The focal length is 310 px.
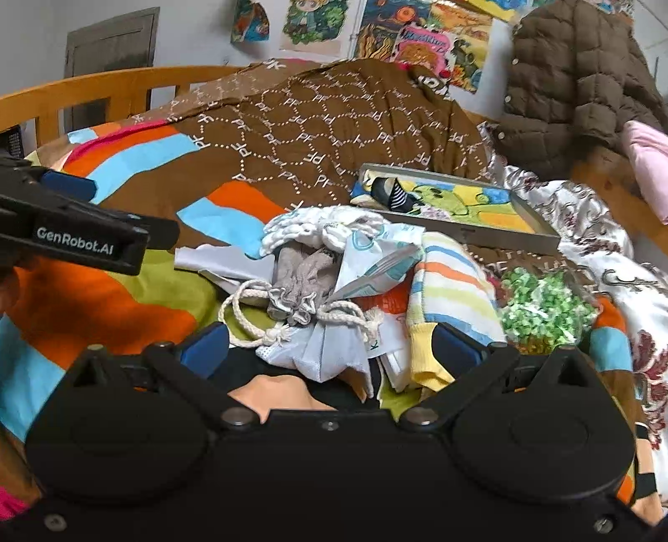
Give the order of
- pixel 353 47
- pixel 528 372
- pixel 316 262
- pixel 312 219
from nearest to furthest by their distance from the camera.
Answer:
pixel 528 372
pixel 316 262
pixel 312 219
pixel 353 47

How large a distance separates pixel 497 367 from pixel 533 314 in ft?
0.889

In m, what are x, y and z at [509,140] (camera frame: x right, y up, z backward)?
(0.544, 0.356, -0.796)

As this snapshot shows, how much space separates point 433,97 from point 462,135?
17.2 centimetres

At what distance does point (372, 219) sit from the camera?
0.313 m

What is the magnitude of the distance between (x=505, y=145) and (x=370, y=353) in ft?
2.882

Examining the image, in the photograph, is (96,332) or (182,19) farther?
(182,19)

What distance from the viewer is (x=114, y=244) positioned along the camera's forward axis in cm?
11.5

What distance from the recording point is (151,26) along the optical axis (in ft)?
3.508

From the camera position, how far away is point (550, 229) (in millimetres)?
451

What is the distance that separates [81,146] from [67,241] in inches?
12.42

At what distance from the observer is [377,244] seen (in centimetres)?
22.9

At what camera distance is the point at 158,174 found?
345 mm

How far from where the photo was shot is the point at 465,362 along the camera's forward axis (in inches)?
3.93

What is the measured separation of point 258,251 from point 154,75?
60.5 cm

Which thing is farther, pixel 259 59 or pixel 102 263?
pixel 259 59

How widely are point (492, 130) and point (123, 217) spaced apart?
1172 millimetres

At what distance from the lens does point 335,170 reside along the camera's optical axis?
0.583 metres

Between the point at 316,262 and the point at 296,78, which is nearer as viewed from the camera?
the point at 316,262

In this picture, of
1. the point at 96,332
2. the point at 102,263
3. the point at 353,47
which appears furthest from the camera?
the point at 353,47

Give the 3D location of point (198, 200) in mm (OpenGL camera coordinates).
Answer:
(-173, 71, -371)

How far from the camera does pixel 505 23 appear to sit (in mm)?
849

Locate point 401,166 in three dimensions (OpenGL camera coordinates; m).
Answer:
(0.155, 0.200, -0.665)
